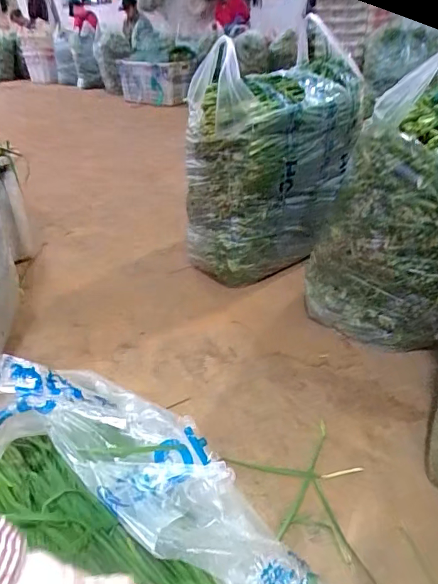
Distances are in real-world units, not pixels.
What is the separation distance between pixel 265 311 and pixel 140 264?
51.1 cm

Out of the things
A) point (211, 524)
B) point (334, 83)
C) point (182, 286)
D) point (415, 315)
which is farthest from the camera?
point (182, 286)

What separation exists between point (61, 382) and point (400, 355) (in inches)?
31.44

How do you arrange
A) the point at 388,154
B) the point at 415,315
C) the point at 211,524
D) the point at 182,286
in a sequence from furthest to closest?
the point at 182,286 > the point at 415,315 > the point at 388,154 > the point at 211,524

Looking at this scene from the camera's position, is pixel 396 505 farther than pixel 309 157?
No

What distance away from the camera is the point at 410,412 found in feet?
2.945

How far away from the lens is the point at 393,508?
722 millimetres

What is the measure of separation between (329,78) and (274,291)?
0.614 metres

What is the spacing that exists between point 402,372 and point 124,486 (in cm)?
75.6

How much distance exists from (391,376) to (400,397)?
6.3cm

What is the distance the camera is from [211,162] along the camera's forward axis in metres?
1.154

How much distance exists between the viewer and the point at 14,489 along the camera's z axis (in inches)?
22.04

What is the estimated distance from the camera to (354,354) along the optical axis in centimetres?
106.7

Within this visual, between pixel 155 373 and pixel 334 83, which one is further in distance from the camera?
pixel 334 83

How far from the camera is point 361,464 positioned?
798 mm

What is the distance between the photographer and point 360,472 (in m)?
0.783

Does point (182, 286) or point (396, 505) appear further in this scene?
point (182, 286)

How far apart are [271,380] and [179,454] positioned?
52.2cm

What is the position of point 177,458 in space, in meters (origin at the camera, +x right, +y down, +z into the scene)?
(-0.047, 0.189, 0.489)

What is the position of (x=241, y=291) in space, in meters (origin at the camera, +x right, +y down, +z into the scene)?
(0.071, -0.001, 1.346)

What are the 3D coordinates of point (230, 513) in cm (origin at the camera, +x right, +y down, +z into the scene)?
(1.3, 25.4, 49.5)

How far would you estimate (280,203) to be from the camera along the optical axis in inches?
47.83

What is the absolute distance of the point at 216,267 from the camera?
1.322m
